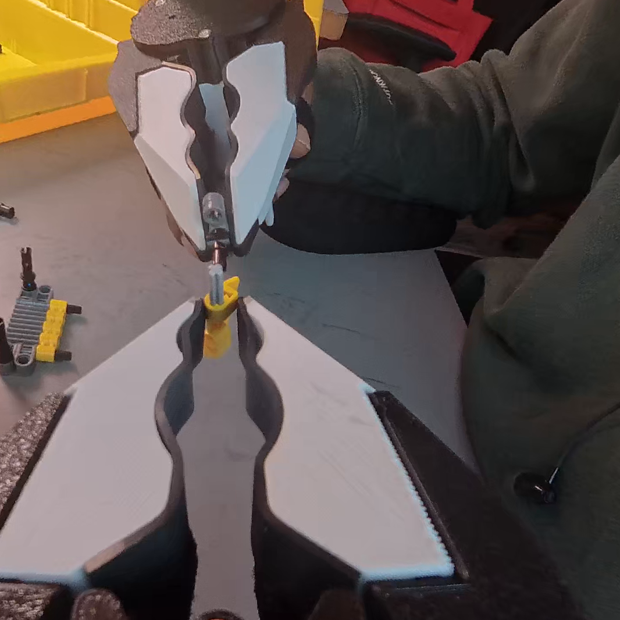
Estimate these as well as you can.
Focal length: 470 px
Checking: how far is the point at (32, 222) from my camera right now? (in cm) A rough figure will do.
27 centimeters, roughly.
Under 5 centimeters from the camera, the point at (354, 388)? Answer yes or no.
No
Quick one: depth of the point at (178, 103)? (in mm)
Looks like 194 millimeters.
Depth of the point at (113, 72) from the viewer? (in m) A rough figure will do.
Estimated at 0.21 meters.
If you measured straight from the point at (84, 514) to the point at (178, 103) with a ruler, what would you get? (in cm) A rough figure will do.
17 centimeters or so.
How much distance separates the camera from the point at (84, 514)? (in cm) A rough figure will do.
About 6 centimeters from the camera.
